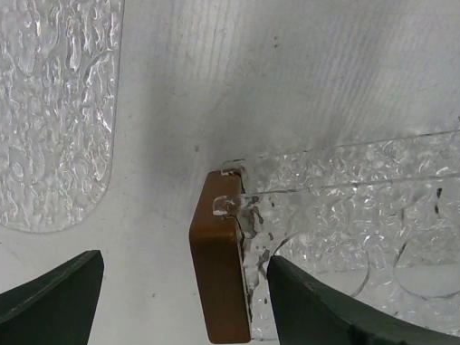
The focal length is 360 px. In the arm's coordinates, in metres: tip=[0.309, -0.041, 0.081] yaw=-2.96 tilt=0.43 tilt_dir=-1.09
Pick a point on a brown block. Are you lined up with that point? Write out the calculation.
Brown block: pixel (214, 234)
Spot straight below the gripper: (205, 196)
Offset right in the image ≈ 0.013 m
Offset up in the image ≈ 0.016 m (as if seen from straight overhead; perspective puts the point's pixel below the landing spot)
Image right, in the arm's axes = (cos(yaw), sin(yaw)) = (cos(-2.96), sin(-2.96)) = (-0.984, -0.181)
Image up, in the arm's axes = (-sin(yaw), cos(yaw)) = (0.181, -0.984)
Move = offset right * image right + offset up * image up = 0.013 * (-0.984, -0.181) + 0.016 * (0.181, -0.984) = (-0.010, -0.018) m
Goal = tip + move = (0.309, -0.041) + (-0.010, -0.018) = (0.299, -0.059) m
Distance to move = sqrt((-0.010)^2 + (-0.018)^2) = 0.021 m
Lined up (within 0.02 m)? 0.021 >= 0.02, so no
